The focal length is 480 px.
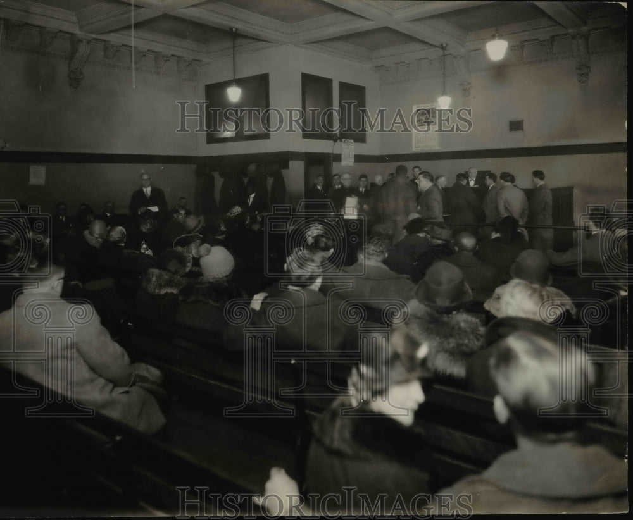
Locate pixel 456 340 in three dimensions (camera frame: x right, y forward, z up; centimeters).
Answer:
(79, 268, -45)

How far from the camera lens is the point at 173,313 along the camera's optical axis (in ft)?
11.4

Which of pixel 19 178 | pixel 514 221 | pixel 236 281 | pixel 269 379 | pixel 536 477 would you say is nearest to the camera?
pixel 536 477

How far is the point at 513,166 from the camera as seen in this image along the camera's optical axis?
9000 millimetres

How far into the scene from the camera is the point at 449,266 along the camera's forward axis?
3.09 m

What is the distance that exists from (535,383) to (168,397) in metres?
2.39

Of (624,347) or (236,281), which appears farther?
(236,281)

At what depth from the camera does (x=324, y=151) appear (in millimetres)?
8336

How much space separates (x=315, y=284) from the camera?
3.35m

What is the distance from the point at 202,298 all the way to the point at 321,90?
5.53 metres

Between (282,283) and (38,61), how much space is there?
6.81m

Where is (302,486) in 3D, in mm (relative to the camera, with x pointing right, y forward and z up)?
(-85, 2854, -1355)

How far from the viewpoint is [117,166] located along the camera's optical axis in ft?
27.8

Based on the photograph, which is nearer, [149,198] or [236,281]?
[236,281]

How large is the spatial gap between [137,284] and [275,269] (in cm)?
137

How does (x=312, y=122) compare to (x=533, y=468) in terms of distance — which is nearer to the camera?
(x=533, y=468)

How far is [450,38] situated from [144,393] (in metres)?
7.57

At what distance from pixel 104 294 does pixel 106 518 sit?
2.07m

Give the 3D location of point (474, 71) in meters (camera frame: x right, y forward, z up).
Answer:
(2.84, 8.59, 3.39)

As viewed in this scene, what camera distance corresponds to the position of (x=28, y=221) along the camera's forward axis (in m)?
4.04

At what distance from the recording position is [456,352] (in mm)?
2668

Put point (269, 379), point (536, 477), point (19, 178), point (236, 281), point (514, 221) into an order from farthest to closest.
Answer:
point (19, 178)
point (514, 221)
point (236, 281)
point (269, 379)
point (536, 477)

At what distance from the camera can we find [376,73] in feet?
28.0
